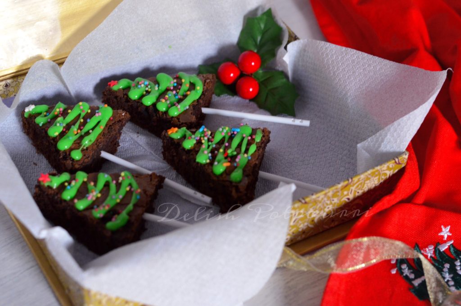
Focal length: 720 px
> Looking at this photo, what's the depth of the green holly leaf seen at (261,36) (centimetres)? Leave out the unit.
52.2
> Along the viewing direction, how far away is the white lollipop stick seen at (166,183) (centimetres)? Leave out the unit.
44.9
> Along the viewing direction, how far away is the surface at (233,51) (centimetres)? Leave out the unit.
53.5
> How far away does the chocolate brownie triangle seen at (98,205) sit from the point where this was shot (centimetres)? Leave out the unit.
41.8
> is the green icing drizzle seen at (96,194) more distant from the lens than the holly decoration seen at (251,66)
No.
